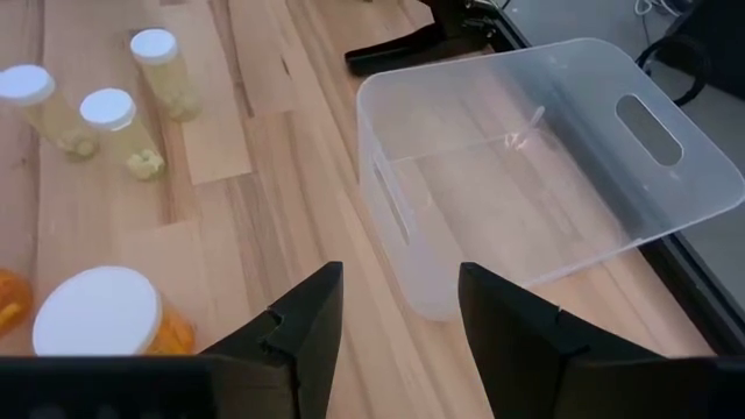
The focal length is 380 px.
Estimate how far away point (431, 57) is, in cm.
34.5
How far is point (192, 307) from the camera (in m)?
0.22
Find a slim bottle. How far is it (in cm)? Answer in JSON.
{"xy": [107, 106], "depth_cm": 21.0}
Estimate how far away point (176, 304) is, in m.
0.22
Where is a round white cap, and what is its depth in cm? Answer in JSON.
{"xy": [154, 45], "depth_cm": 23.6}
